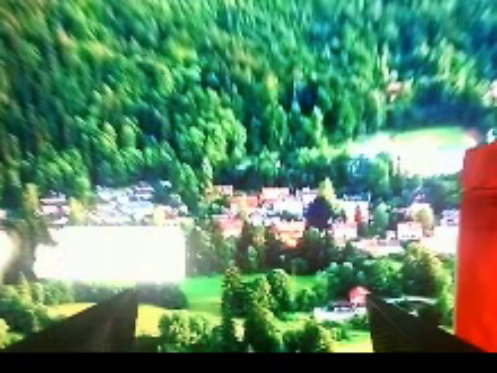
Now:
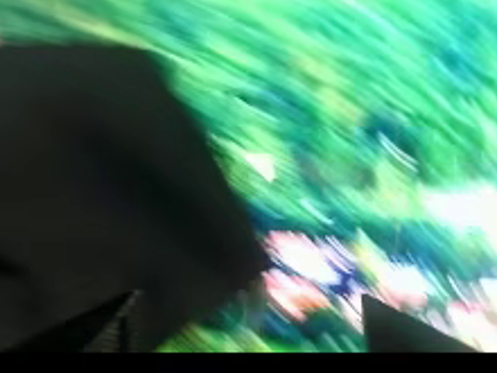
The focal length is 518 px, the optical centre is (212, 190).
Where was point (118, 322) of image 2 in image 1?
on the gripper
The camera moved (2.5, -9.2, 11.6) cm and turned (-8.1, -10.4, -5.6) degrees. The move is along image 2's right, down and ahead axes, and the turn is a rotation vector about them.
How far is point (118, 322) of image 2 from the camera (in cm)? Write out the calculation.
Match in image 1: it moves with the camera, so can't triangulate
Depth by eye ≈ 13.8 cm
